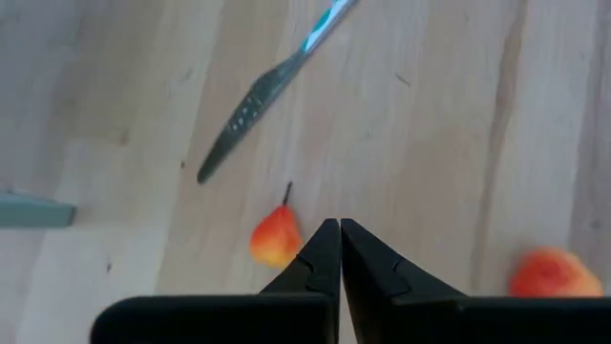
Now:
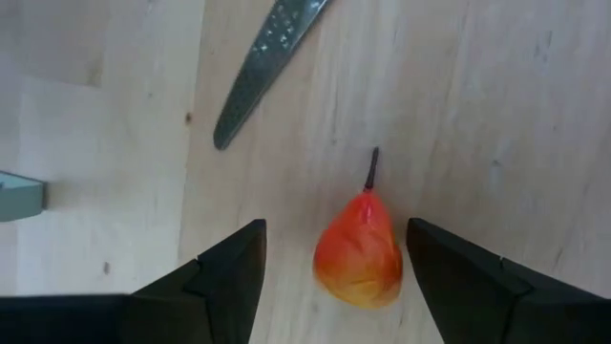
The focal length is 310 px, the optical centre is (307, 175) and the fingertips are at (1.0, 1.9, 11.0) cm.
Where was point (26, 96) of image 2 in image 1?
[72, 150]
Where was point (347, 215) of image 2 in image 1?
[270, 217]
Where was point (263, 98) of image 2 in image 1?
[229, 155]
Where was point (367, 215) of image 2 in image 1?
[281, 216]
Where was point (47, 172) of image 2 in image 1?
[77, 199]
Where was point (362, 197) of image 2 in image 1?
[280, 207]
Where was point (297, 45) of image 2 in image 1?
[250, 126]
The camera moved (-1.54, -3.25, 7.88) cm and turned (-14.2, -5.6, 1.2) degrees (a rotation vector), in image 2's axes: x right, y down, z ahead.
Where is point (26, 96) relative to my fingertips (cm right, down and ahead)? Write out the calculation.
Match in image 1: (72, 150)
Lens distortion: small
With the camera's turn undone = (72, 150) rotated by (14.2, 5.6, -1.2) degrees = (106, 79)
Shift in x = 106 − 26 = 80 px
Pixels from centre = 106 − 307 = -201 px
Depth = (focal length × move right − pixels from centre × move ahead) ÷ shift = (310 × (-1.54) − (-201) × 7.88) ÷ 80 = (-477.4 − (-1583.88)) ÷ 80 = 1106.48 ÷ 80 = 13.8 cm
Right of the camera ≈ -12.7 cm
Down from the camera ≈ -3.6 cm
Offset = (right, down, depth) − fingertips = (-12.7, -3.6, 13.8) − (1.0, 1.9, 11.0) = (-13.7, -5.5, 2.8) cm
Is that point where the fingertips would close? no
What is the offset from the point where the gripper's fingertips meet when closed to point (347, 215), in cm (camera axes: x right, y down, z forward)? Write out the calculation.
Match in image 1: (270, 217)
Lens distortion: small
With the camera's turn undone = (270, 217) rotated by (14.2, 5.6, -1.2) degrees = (301, 140)
Shift in y = 140 − 215 = -75 px
Pixels from centre = 140 − 175 = -35 px
Depth = (focal length × move down − pixels from centre × move ahead) ÷ shift = (310 × (-3.25) − (-35) × 7.88) ÷ (-75) = (-1007.5 − (-275.8)) ÷ (-75) = -731.7 ÷ (-75) = 9.8 cm
Right of the camera = (x − centre x) × depth ÷ focal length = (347 − 307) × 9.8 ÷ 310 = 1.3 cm
Down from the camera = (y − centre y) × depth ÷ focal length = (215 − 175) × 9.8 ÷ 310 = 1.3 cm
Offset = (right, down, depth) − fingertips = (1.3, 1.3, 9.8) − (1.0, 1.9, 11.0) = (0.3, -0.6, -1.2) cm
Is that point where the fingertips would close? yes
